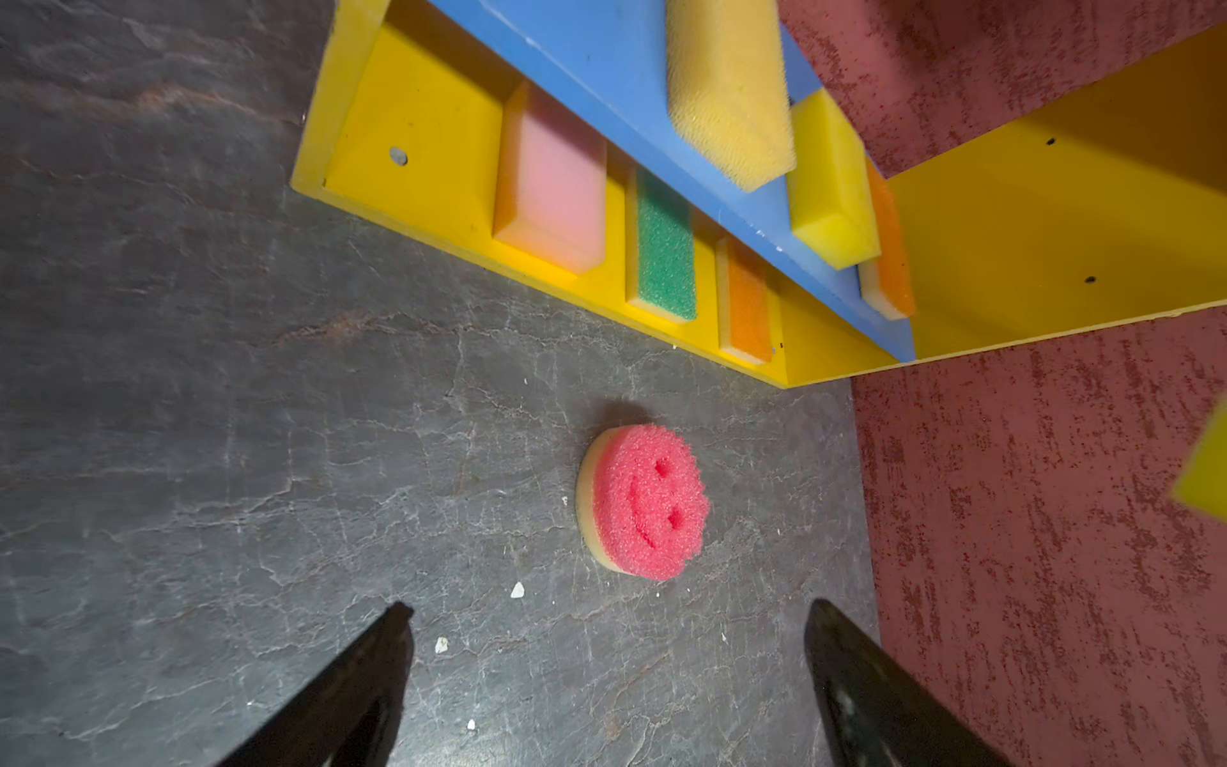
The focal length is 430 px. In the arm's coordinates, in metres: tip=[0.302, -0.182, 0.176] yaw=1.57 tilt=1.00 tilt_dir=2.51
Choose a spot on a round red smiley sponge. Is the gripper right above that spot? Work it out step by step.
Round red smiley sponge: at (641, 502)
Where the gripper would land: (373, 567)
Gap right in the picture ≈ 0.154 m
Gap up in the picture ≈ 0.031 m
Picture right, in the arm's axes = (cos(yaw), sin(yaw)) = (cos(1.57), sin(1.57)) = (0.001, 1.000)
Picture up, in the arm's axes = (-sin(yaw), cos(yaw)) = (-1.000, 0.001)
Move = gap right × picture right + gap up × picture up = 0.154 × (0.001, 1.000) + 0.031 × (-1.000, 0.001) = (-0.031, 0.154) m
New position = tip + move = (0.302, -0.182) + (-0.031, 0.154) = (0.271, -0.028) m
Distance to move = √((-0.031)² + 0.154²) = 0.157 m
Lined up (within 0.02 m)? 0.157 ≥ 0.02, so no
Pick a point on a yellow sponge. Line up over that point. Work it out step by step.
Yellow sponge: at (726, 54)
Where the gripper would land: (373, 567)
Gap right in the picture ≈ 0.064 m
Gap up in the picture ≈ 0.200 m
Picture right, in the arm's axes = (cos(yaw), sin(yaw)) = (cos(1.57), sin(1.57)) = (0.001, 1.000)
Picture up, in the arm's axes = (-sin(yaw), cos(yaw)) = (-1.000, 0.001)
Move = gap right × picture right + gap up × picture up = 0.064 × (0.001, 1.000) + 0.200 × (-1.000, 0.001) = (-0.200, 0.064) m
New position = tip + move = (0.302, -0.182) + (-0.200, 0.064) = (0.102, -0.118) m
Distance to move = √((-0.200)² + 0.064²) = 0.210 m
Already lined up (within 0.02 m)? 0.210 ≥ 0.02, so no
